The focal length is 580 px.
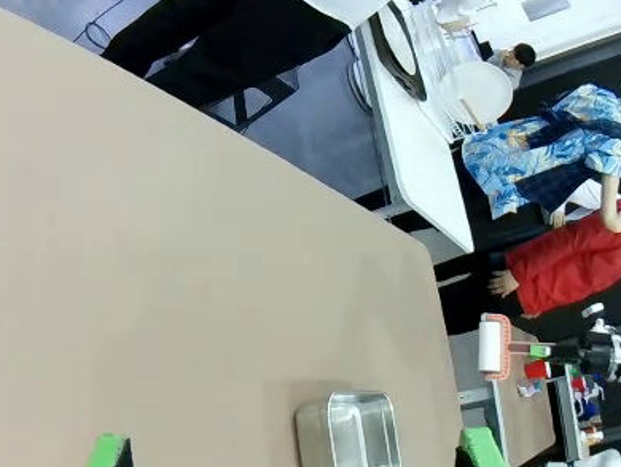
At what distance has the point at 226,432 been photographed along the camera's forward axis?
0.559 meters

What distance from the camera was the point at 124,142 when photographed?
0.563 m

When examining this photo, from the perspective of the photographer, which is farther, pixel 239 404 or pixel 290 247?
pixel 290 247

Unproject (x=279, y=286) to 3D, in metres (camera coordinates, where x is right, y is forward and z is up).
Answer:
(-0.039, 0.731, -0.066)

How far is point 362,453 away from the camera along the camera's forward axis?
0.717 metres

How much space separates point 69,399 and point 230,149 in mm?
403

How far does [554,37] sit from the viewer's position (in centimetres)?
441.4

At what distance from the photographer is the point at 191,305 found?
577mm

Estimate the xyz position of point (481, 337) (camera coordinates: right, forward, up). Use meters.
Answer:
(0.353, 1.141, -0.208)

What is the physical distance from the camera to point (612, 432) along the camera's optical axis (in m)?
3.858

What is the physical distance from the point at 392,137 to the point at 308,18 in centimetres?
38.9

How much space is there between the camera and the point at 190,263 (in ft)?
1.950

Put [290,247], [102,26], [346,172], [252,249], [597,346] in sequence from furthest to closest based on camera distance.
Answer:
[346,172] → [102,26] → [597,346] → [290,247] → [252,249]

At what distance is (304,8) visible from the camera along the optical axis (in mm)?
1141

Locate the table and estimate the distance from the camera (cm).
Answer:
(67, 262), 45.6 cm

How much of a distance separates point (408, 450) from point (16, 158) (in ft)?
2.499

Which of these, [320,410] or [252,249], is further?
[252,249]

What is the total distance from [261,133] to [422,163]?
106.1 centimetres
